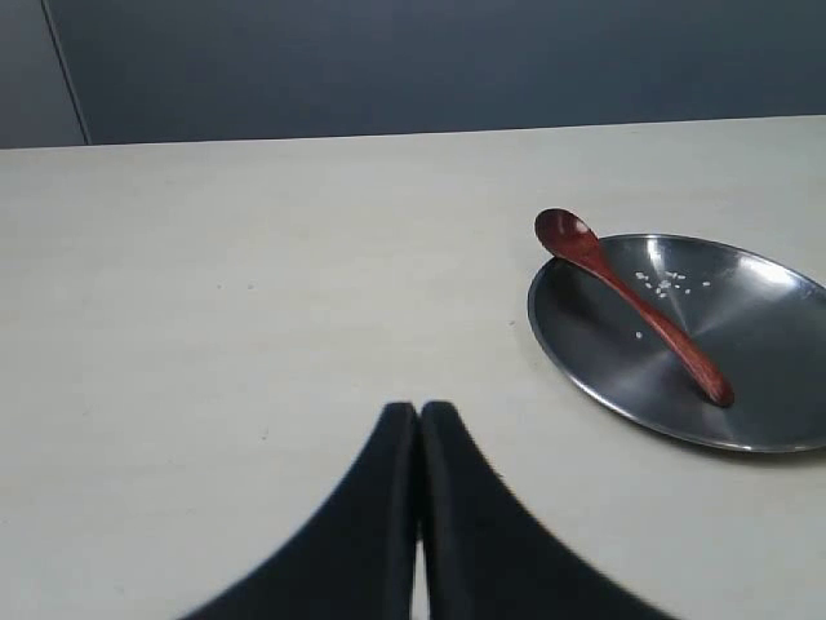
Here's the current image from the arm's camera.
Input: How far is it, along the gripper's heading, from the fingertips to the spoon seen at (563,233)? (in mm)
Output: 328 mm.
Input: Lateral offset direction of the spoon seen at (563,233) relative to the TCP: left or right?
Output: Right.
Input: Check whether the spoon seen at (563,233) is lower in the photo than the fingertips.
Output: Nope.
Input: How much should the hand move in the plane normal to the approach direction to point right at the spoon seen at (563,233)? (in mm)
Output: Right by 105 mm, then down by 53 mm.
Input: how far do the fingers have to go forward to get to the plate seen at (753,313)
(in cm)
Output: 27.4 cm.
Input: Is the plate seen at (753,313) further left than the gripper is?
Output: Nope.
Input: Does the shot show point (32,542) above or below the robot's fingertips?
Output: Below.
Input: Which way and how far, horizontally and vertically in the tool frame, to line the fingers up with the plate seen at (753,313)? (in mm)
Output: Right by 216 mm, then down by 90 mm.
